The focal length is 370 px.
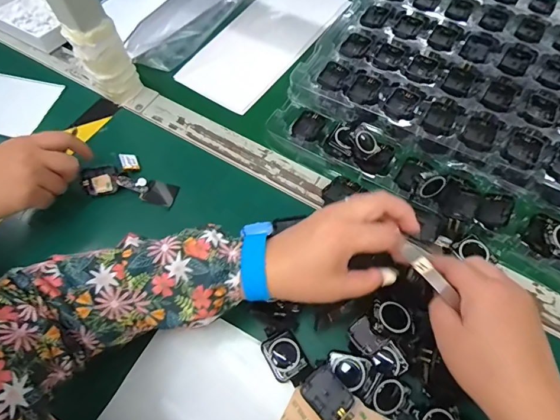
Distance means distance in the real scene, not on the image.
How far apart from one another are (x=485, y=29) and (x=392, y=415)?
1.590ft

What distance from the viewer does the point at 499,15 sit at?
0.505 metres

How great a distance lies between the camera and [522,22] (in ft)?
1.620

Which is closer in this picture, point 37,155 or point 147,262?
point 147,262

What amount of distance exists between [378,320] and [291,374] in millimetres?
91

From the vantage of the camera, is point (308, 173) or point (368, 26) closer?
point (308, 173)

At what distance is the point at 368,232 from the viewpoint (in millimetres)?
279

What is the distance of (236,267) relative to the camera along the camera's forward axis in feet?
0.959

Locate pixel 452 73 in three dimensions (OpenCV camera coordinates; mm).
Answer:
(214, -170, 459)

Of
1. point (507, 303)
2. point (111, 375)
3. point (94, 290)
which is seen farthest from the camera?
point (111, 375)

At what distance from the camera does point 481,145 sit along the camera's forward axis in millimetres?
405

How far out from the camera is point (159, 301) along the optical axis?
0.949 ft

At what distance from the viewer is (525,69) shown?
45.3 centimetres

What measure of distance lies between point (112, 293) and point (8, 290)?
0.069 metres

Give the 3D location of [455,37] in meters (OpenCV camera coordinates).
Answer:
(0.230, -0.227, 0.485)

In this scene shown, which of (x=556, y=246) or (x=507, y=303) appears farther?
(x=556, y=246)

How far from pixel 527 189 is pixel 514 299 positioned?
0.200 meters

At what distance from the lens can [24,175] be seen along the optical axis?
36.6 centimetres

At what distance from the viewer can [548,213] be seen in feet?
1.240

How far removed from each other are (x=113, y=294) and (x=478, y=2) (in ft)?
1.939

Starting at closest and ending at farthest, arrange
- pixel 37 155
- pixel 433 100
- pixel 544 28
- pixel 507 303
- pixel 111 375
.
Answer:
1. pixel 507 303
2. pixel 111 375
3. pixel 37 155
4. pixel 433 100
5. pixel 544 28

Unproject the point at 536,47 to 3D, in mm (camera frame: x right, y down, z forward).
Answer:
(327, -207, 470)

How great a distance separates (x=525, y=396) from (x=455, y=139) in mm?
279
